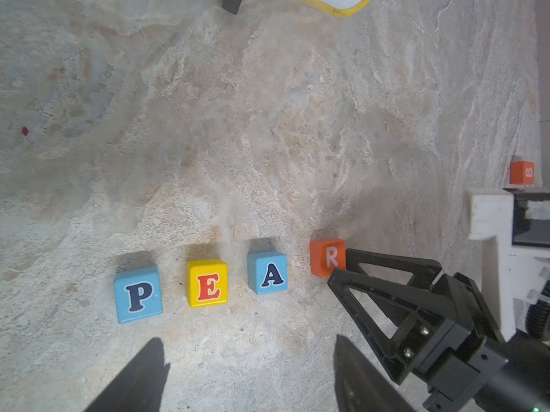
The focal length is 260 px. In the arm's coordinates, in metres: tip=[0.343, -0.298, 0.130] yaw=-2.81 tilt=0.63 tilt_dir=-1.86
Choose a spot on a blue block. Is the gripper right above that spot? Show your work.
Blue block: pixel (138, 293)
Going straight down, the gripper lands at: (200, 276)
Gap right in the picture ≈ -0.040 m
Gap up in the picture ≈ -0.006 m
Picture right, in the arm's axes = (cos(yaw), sin(yaw)) = (cos(-2.81), sin(-2.81)) = (-0.946, -0.326)
Picture up, in the arm's axes = (-sin(yaw), cos(yaw)) = (0.326, -0.946)
Move = gap right · picture right + gap up · picture up = -0.040 · (-0.946, -0.326) + (-0.006) · (0.326, -0.946) = (0.036, 0.019) m
Target = tip + move = (0.343, -0.298) + (0.036, 0.019) = (0.379, -0.279) m
Length of the move = √(0.036² + 0.019²) = 0.041 m
Lined up (within 0.02 m)? 0.041 ≥ 0.02, so no
